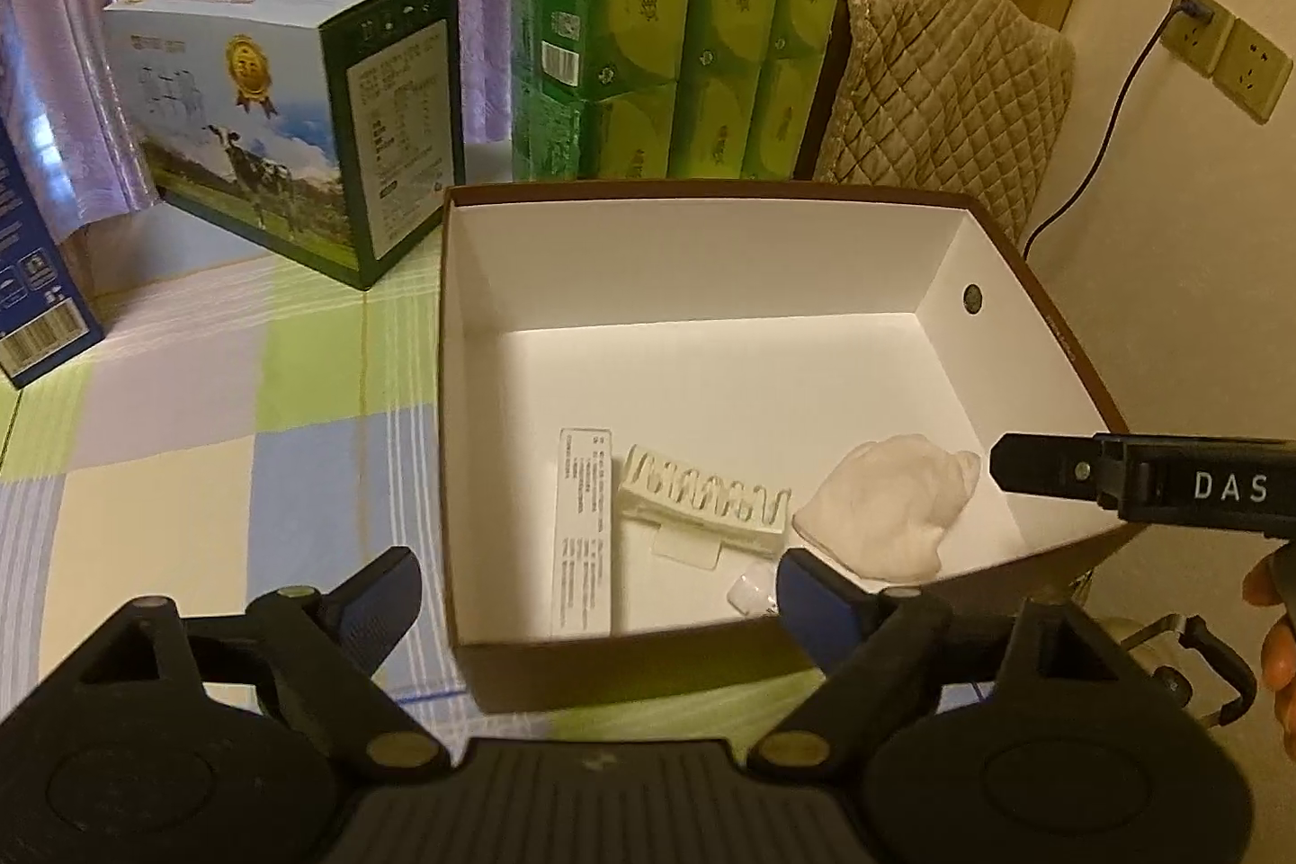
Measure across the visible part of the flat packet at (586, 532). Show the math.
True span ≈ 2.7 cm
Edges: (554, 532), (610, 533)
Apparent span = √((610 − 554)² + (533 − 532)²) = 56 px
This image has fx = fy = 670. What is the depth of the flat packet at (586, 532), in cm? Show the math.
Depth = focal length × true span ÷ apparent span = 670 × 2.7 ÷ 56 = 32.3 cm
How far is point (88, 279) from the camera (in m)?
0.43
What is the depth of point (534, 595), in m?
0.33
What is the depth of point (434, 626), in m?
0.32
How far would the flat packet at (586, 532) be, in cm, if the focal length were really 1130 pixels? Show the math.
Depth = focal length × true span ÷ apparent span = 1130 × 2.7 ÷ 56 = 54.5 cm
